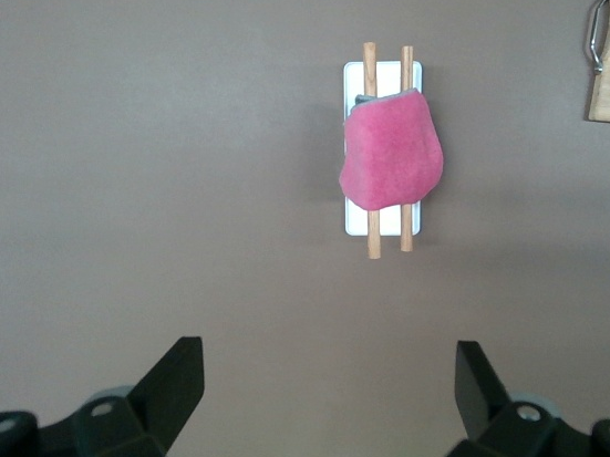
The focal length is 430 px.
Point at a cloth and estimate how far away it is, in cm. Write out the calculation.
Pixel: (392, 167)
Endpoints: (372, 101), (401, 204)
Size in the image = sqrt((401 - 372)^2 + (204 - 101)^2) = 107 px
True size ≈ 12.2 cm
Depth = focal length * true size / size in the image = 430 * 12.2 / 107 = 49.0 cm
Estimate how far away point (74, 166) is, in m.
0.62
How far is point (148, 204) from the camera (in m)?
0.63
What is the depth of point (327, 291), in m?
0.64
